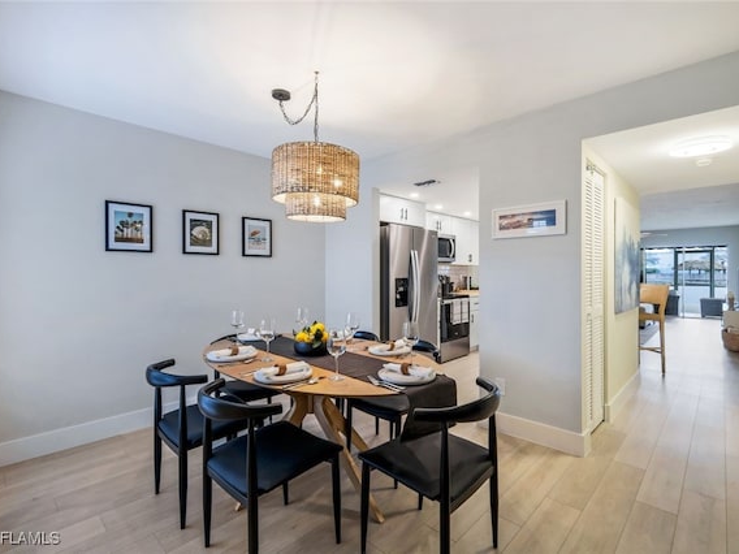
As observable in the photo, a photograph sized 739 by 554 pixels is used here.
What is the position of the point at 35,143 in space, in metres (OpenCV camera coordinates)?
(-2.40, -0.96, 2.78)

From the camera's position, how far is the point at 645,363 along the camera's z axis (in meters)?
4.94

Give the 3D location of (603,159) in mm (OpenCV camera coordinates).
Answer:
(1922, -968, 2940)

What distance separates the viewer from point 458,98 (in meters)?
2.56

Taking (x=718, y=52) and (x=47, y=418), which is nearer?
(x=718, y=52)

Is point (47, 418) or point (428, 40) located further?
point (47, 418)

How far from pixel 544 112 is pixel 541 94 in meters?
0.24

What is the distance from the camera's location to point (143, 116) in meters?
3.02

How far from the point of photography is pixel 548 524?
189cm

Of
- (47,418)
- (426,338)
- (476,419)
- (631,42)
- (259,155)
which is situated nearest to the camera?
(476,419)

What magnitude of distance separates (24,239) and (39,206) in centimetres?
26

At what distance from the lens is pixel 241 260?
3848mm

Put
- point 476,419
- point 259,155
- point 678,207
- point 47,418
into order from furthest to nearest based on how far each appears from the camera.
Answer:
point 678,207 > point 259,155 > point 47,418 > point 476,419

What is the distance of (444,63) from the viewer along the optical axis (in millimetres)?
2156

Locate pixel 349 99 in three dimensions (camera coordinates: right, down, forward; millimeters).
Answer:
(-137, -1262, 2628)

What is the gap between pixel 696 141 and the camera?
2.44 meters

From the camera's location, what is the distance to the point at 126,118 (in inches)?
121

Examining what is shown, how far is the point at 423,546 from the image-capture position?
1.76 m

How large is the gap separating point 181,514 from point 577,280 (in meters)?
2.79

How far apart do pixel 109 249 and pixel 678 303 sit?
42.0ft

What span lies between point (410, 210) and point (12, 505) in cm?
424

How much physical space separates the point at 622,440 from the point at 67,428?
13.9 ft

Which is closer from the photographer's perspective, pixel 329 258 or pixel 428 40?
pixel 428 40
